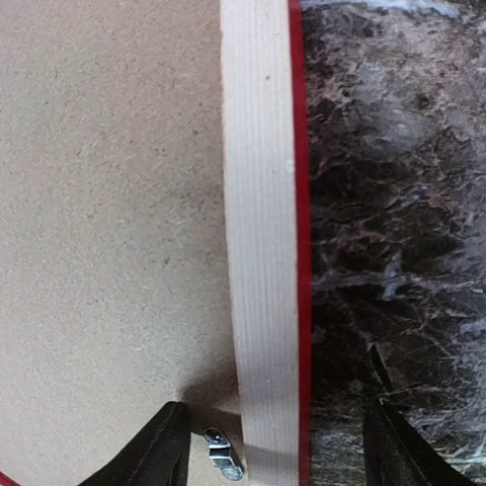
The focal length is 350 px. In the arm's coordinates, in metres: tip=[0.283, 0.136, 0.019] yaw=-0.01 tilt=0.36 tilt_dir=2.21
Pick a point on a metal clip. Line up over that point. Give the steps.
Metal clip: at (221, 455)
Spot straight below the gripper: (277, 419)
Offset right in the picture ≈ -0.021 m
Offset up in the picture ≈ -0.021 m
Picture right, in the arm's axes = (cos(yaw), sin(yaw)) = (cos(-0.01), sin(-0.01)) = (1.000, -0.010)
Picture up, in the arm's axes = (-sin(yaw), cos(yaw)) = (0.010, 1.000)
Move = offset right × picture right + offset up × picture up = -0.021 × (1.000, -0.010) + (-0.021) × (0.010, 1.000) = (-0.021, -0.021) m
Goal = tip + move = (0.283, 0.136) + (-0.021, -0.021) = (0.262, 0.115) m
Distance to move = √((-0.021)² + (-0.021)²) = 0.030 m
Lined up before the move (within 0.02 m)? 0.030 ≥ 0.02, so no
